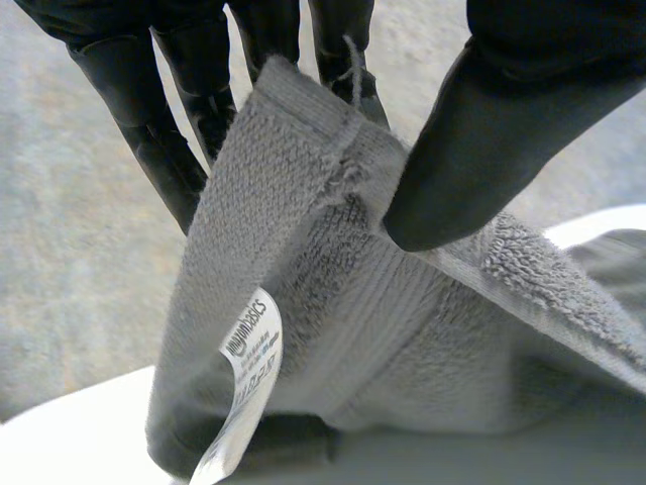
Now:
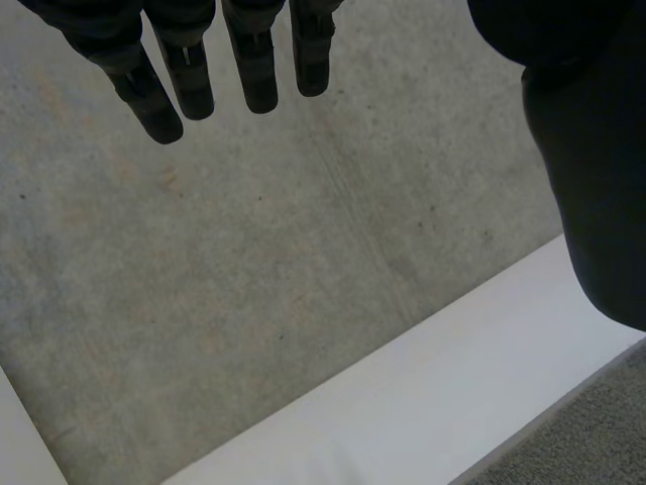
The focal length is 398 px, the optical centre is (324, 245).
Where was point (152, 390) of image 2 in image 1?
[92, 295]
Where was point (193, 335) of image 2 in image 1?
[146, 250]
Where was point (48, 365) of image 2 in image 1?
out of view
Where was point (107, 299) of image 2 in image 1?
[64, 193]
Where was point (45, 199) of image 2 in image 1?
[19, 74]
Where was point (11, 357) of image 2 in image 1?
out of view
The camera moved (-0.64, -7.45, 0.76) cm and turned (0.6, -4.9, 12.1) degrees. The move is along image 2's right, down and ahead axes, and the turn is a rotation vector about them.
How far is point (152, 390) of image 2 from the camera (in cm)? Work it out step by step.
Match in image 1: (92, 295)
Lens distortion: small
Corrected for the turn = (92, 295) rotated by (-0.6, 4.9, -12.1) degrees = (150, 339)
Parallax in y = 339 − 390 = -51 px
Pixels from centre = 339 − 245 = 94 px
Depth = (focal length × move down − pixels from centre × move ahead) / parallax = (398 × (-7.45) − 94 × 0.76) / (-51) = (-2965.1 − 71.44) / (-51) = -3036.54 / (-51) = 59.5 cm
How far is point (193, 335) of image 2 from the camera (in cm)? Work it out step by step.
Match in image 1: (146, 250)
Lens distortion: small
Corrected for the turn = (146, 250) rotated by (-0.6, 4.9, -12.1) degrees = (190, 286)
Parallax in y = 286 − 335 = -49 px
Pixels from centre = 286 − 245 = 41 px
Depth = (focal length × move down − pixels from centre × move ahead) / parallax = (398 × (-7.45) − 41 × 0.76) / (-49) = (-2965.1 − 31.16) / (-49) = -2996.26 / (-49) = 61.1 cm
